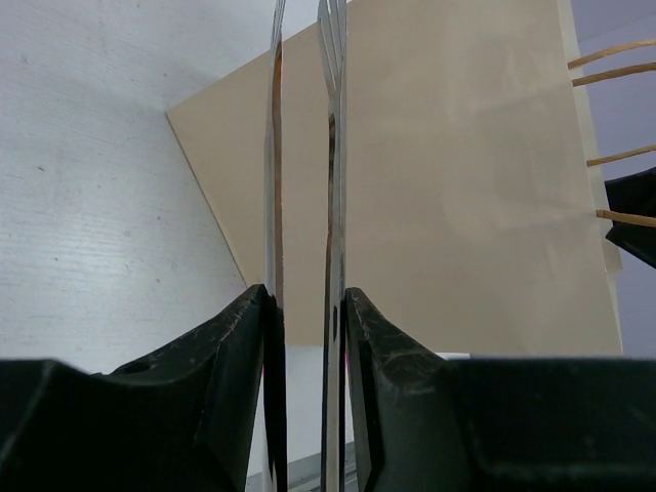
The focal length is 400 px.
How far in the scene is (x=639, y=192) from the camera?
0.335 metres

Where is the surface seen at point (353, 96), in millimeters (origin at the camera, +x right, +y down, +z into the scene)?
(22, -104, 273)

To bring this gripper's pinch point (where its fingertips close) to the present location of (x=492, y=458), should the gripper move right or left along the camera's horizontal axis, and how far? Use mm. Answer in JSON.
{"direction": "right", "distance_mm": 19}

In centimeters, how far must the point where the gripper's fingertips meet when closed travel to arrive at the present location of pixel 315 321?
24.9

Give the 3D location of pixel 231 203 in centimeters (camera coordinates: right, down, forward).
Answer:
(-8.5, -4.4, 38.3)

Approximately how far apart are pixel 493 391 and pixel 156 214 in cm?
36.6

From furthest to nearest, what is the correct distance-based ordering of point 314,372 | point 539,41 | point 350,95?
1. point 314,372
2. point 350,95
3. point 539,41

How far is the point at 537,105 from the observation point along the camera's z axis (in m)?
0.224

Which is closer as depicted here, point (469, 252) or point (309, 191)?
point (469, 252)

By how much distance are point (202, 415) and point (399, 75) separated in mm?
239

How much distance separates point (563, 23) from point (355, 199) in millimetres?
162

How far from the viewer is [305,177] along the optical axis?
0.320 meters

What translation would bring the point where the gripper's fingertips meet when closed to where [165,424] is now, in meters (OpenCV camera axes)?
(-0.017, 0.009, -0.091)

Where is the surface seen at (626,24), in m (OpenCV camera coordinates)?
(0.570, -0.420, 0.742)

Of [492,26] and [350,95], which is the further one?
[350,95]

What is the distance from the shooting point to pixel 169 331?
35.7 centimetres

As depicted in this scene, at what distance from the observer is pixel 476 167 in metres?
0.252

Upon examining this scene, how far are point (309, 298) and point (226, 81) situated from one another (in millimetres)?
202

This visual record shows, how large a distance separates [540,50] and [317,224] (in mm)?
192

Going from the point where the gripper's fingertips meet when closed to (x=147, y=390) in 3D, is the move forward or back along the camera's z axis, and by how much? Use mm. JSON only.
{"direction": "back", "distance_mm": 98}

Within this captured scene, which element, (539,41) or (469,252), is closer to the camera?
(539,41)

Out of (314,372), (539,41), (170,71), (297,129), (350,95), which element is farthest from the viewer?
(314,372)

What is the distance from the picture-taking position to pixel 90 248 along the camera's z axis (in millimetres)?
315

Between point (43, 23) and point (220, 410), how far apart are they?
35.8cm

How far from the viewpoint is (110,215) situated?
0.329m

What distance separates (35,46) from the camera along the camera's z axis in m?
0.300

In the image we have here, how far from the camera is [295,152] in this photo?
314 mm
